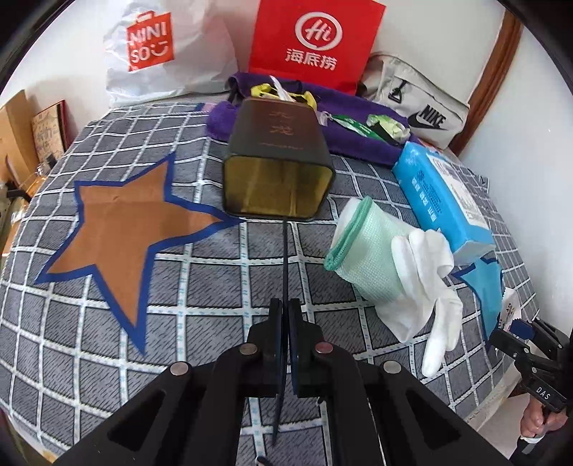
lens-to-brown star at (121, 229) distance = 146 mm.
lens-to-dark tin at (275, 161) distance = 136 mm.
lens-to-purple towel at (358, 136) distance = 237 mm.
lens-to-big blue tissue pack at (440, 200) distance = 188 mm.
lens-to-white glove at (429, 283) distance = 135 mm.
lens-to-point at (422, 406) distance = 43 mm.
